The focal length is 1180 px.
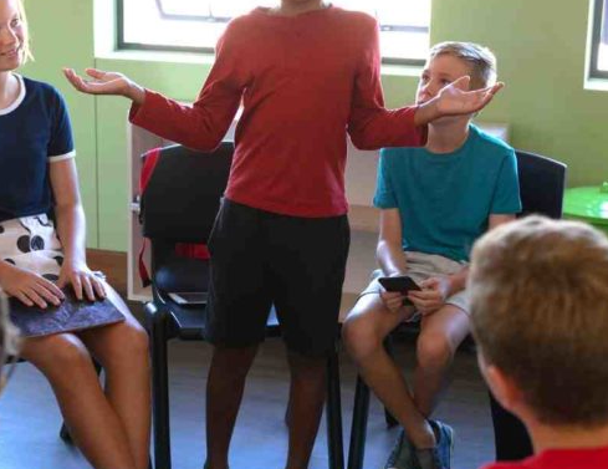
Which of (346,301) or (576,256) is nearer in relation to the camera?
(576,256)

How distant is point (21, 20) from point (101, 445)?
0.99m

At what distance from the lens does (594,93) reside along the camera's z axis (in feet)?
12.9

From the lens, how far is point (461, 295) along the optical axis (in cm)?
285

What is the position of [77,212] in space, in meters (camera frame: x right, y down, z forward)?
(-0.53, -0.05, 2.77)

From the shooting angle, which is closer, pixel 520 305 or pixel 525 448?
pixel 520 305

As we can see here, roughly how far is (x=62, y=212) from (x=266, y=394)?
1.01 metres

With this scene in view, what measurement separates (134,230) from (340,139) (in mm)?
1527

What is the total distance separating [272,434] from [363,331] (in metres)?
0.60

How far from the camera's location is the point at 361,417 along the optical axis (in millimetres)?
2875

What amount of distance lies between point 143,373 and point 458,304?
2.54 feet

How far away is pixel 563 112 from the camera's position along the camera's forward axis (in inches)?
157

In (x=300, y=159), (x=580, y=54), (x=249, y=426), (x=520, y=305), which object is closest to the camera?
(x=520, y=305)

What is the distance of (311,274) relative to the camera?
101 inches

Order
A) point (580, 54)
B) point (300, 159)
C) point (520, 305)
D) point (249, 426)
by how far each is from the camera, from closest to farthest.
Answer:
point (520, 305) → point (300, 159) → point (249, 426) → point (580, 54)

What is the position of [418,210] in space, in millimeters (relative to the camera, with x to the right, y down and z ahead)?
(286, -59, 2954)

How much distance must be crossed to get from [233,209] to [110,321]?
36 cm

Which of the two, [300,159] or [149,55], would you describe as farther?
[149,55]

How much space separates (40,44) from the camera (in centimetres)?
444

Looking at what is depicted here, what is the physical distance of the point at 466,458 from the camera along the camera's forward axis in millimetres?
3103

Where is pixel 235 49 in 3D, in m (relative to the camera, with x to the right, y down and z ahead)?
(-0.15, -0.40, 2.54)

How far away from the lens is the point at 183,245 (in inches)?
130

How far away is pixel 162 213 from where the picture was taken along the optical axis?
3.14 meters
